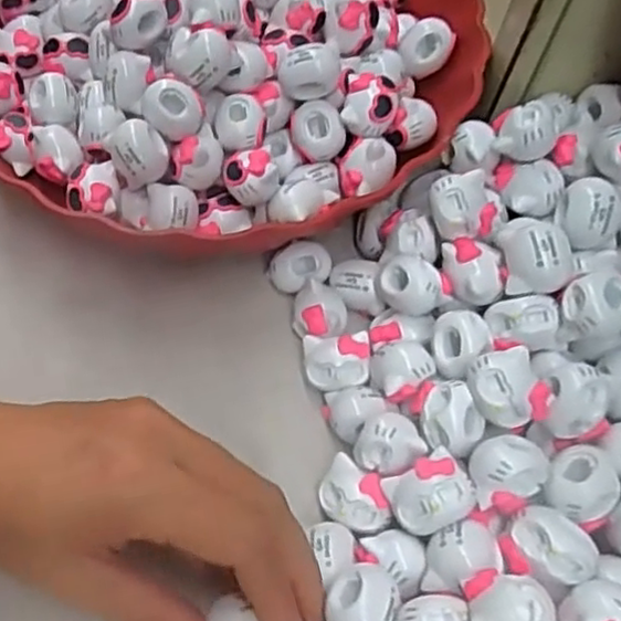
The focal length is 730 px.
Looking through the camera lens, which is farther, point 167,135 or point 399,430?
point 167,135

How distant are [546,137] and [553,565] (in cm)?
15.5

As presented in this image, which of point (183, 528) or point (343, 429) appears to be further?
point (343, 429)

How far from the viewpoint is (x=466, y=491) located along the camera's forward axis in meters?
0.244

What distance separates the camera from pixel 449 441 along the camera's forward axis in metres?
0.258

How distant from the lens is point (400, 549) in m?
0.246

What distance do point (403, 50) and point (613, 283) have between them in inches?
5.74

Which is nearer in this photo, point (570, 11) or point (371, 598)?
point (371, 598)

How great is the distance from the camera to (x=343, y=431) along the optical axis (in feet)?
0.903

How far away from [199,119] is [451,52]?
128 mm

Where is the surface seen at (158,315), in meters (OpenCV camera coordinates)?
(-0.067, 0.002, 0.308)

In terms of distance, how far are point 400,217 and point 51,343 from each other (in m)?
0.155

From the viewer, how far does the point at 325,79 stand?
1.015 ft

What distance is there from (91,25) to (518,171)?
0.194 meters

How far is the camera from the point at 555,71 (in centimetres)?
31.8

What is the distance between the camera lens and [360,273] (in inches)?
12.03

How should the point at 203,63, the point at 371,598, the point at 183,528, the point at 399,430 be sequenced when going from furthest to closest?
the point at 203,63 → the point at 399,430 → the point at 371,598 → the point at 183,528

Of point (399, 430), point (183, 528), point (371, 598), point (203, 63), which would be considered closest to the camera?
point (183, 528)

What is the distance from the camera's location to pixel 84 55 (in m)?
0.324

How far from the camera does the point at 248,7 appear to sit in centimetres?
32.4

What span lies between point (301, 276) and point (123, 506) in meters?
0.142

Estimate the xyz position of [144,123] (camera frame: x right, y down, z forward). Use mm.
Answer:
(-69, -76, 289)

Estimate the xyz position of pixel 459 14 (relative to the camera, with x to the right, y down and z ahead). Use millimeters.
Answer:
(63, -134, 354)
